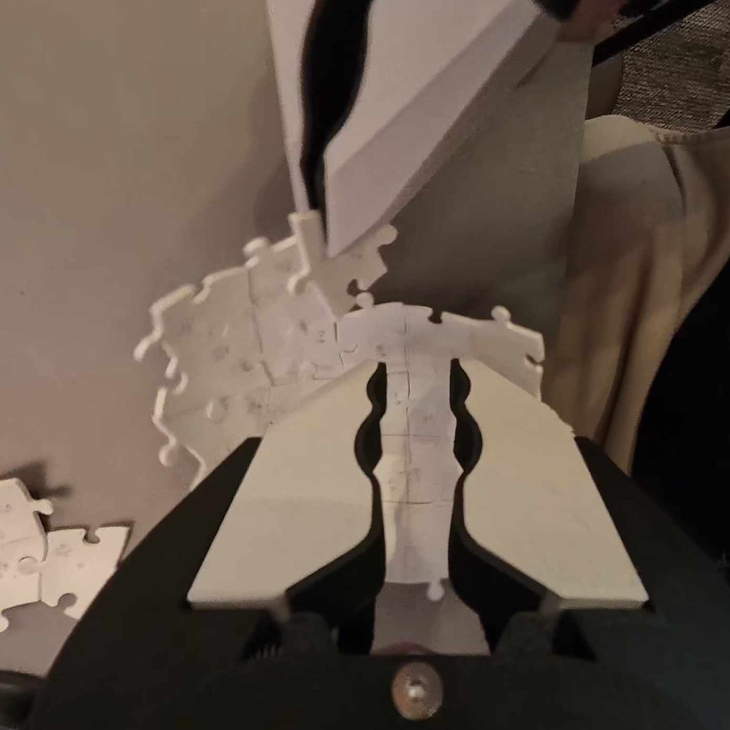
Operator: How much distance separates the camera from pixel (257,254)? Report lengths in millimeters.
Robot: 110mm
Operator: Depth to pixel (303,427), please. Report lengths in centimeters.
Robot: 9.8cm
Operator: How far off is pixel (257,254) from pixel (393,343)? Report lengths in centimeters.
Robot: 5.0cm
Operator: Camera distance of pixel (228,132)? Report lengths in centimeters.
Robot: 14.7cm
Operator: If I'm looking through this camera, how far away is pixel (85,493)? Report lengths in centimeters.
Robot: 16.6cm
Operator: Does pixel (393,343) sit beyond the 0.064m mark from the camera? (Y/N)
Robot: Y
